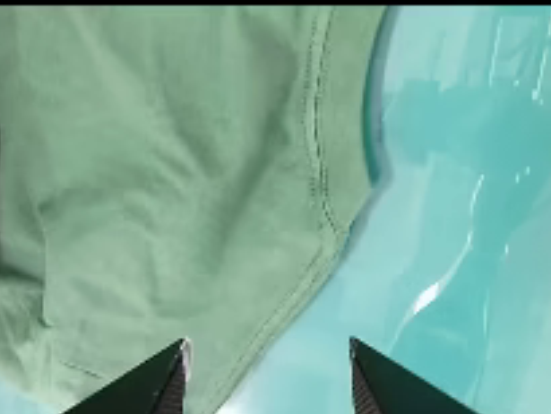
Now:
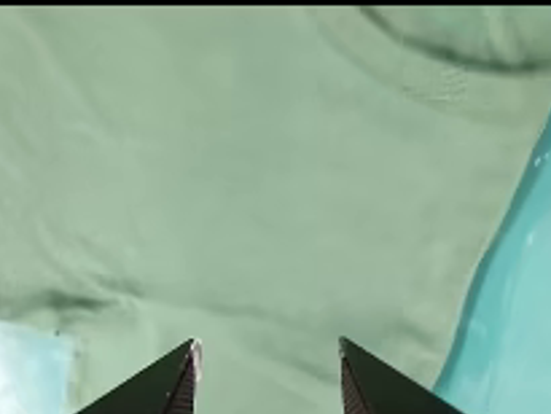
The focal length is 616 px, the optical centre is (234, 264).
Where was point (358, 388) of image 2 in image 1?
on the gripper
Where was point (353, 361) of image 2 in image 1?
on the gripper
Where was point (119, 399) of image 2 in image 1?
on the gripper
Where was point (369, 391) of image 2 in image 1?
on the gripper
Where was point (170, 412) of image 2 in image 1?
on the gripper
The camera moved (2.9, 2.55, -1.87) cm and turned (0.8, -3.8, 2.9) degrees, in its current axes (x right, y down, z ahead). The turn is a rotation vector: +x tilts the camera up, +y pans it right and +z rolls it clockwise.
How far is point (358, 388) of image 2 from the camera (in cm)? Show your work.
Same point in image 1: it moves with the camera, so can't triangulate
Depth ≈ 14.6 cm
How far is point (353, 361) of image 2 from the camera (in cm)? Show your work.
Same point in image 1: it moves with the camera, so can't triangulate
Depth ≈ 15.4 cm
